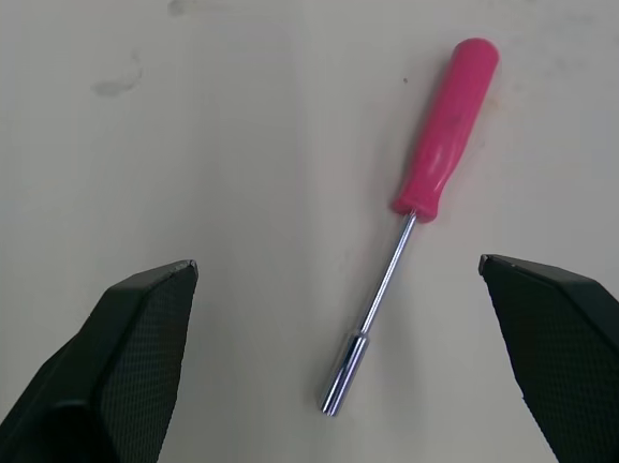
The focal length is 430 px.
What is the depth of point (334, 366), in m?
0.163
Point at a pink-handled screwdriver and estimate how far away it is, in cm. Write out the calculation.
Pixel: (459, 99)
Edges: (334, 415), (482, 40)
Span in the image = sqrt((482 - 334)**2 + (415 - 40)**2) = 403 px
Real span ~ 16.5 cm
Distance from the camera = focal length * real span / span in the image = 430 * 16.5 / 403 = 17.6 cm
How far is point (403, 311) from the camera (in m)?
0.168
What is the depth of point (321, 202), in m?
0.181
